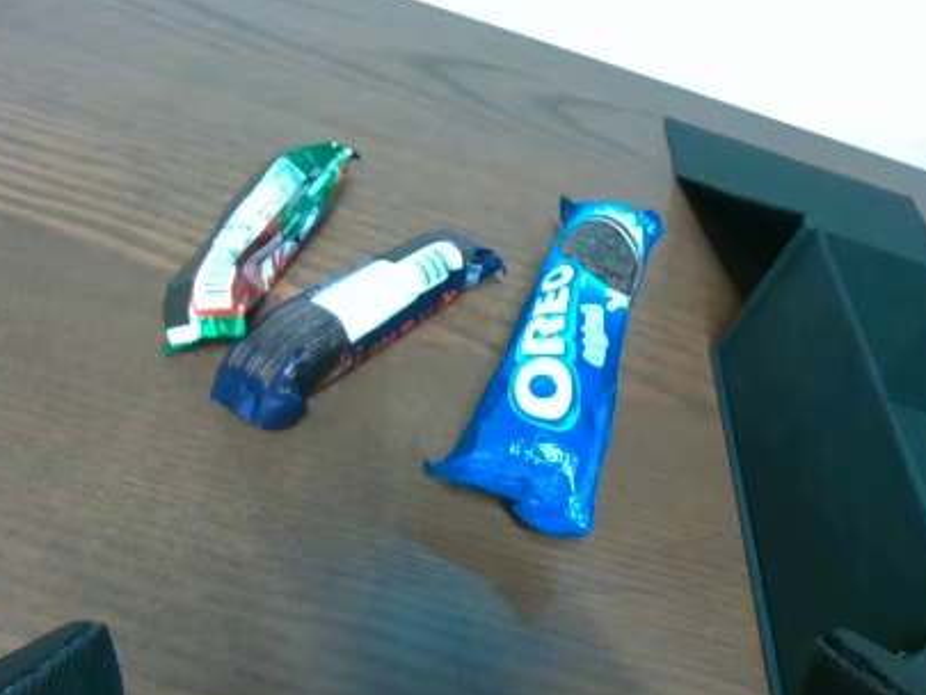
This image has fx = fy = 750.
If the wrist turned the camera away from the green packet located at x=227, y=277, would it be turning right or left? right
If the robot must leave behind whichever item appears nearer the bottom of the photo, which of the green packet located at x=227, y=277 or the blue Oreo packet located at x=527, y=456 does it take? the green packet
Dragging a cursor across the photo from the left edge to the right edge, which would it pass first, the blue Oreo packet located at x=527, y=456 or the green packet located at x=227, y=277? the green packet
